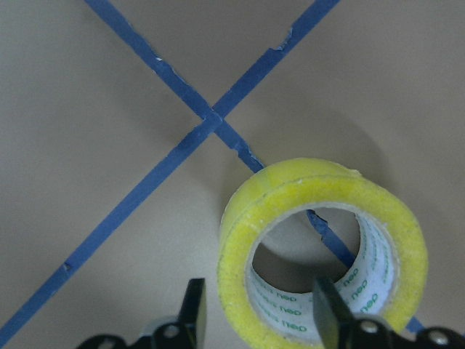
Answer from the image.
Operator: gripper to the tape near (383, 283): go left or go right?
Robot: Right
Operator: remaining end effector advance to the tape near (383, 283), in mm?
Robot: 30 millimetres
